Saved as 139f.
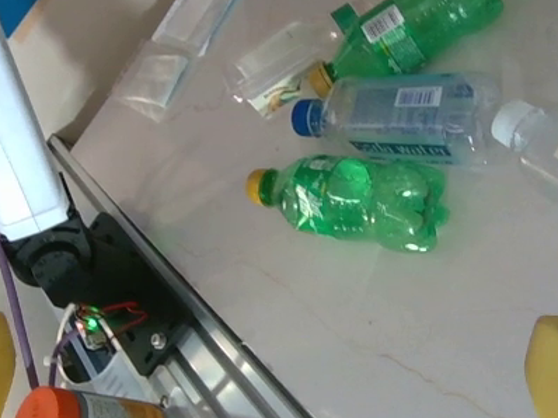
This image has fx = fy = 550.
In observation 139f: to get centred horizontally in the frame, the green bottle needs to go left.
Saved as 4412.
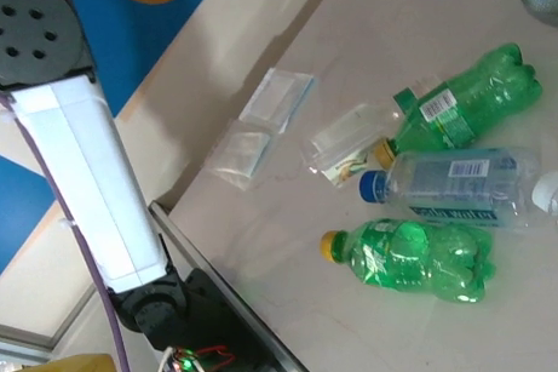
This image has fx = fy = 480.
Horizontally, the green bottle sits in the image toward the right.
